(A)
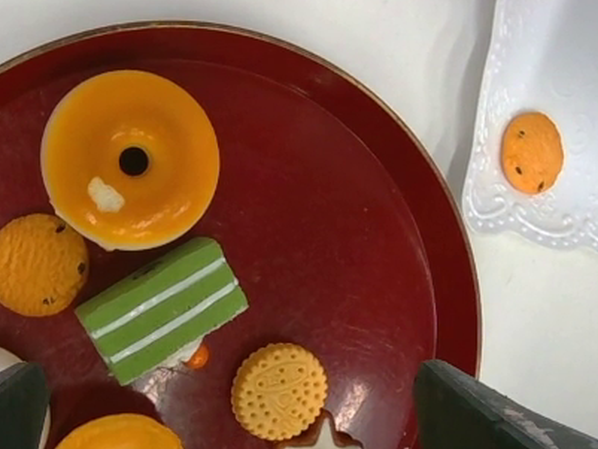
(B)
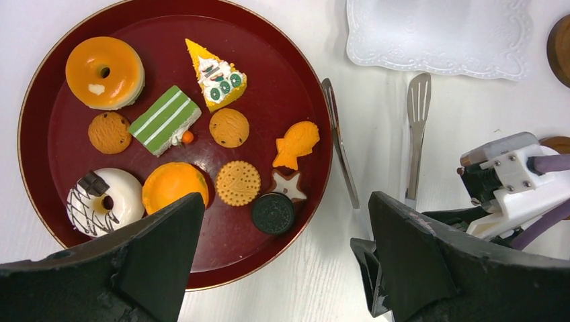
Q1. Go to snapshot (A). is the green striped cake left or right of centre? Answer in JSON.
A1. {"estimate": "left"}

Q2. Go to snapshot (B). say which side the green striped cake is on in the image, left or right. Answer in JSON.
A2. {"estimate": "left"}

